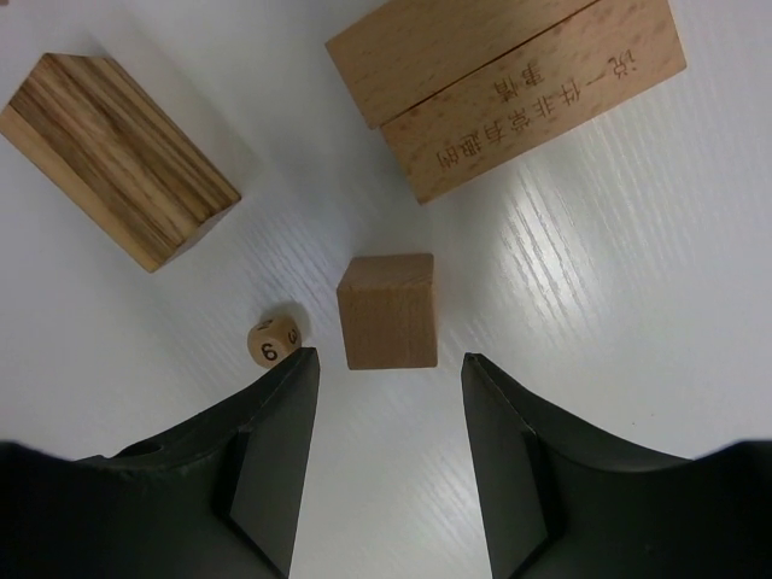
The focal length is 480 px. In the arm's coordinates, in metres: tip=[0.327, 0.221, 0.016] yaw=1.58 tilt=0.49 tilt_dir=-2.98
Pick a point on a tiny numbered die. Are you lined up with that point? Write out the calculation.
Tiny numbered die: at (274, 338)
Where the gripper would land: (387, 355)
Gap right in the picture ≈ -0.042 m
Gap up in the picture ≈ -0.004 m
Picture right, in the arm's axes = (cos(yaw), sin(yaw)) = (cos(1.58), sin(1.58)) = (-0.009, 1.000)
Picture up, in the arm's axes = (-sin(yaw), cos(yaw)) = (-1.000, -0.009)
Move = gap right * picture right + gap up * picture up = -0.042 * (-0.009, 1.000) + (-0.004) * (-1.000, -0.009) = (0.004, -0.042) m
Goal = tip + move = (0.327, 0.221) + (0.004, -0.042) = (0.331, 0.179) m
Distance to move = sqrt(0.004^2 + (-0.042)^2) = 0.042 m
Lined up (within 0.02 m)? 0.042 >= 0.02, so no
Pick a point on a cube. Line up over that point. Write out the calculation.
Cube: at (387, 290)
Where the gripper would land: (387, 355)
Gap right in the picture ≈ 0.001 m
Gap up in the picture ≈ 0.023 m
Picture right, in the arm's axes = (cos(yaw), sin(yaw)) = (cos(1.58), sin(1.58)) = (-0.009, 1.000)
Picture up, in the arm's axes = (-sin(yaw), cos(yaw)) = (-1.000, -0.009)
Move = gap right * picture right + gap up * picture up = 0.001 * (-0.009, 1.000) + 0.023 * (-1.000, -0.009) = (-0.023, 0.001) m
Goal = tip + move = (0.327, 0.221) + (-0.023, 0.001) = (0.304, 0.222) m
Distance to move = sqrt((-0.023)^2 + 0.001^2) = 0.023 m
Lined up before the move (within 0.02 m)? 0.023 >= 0.02, so no
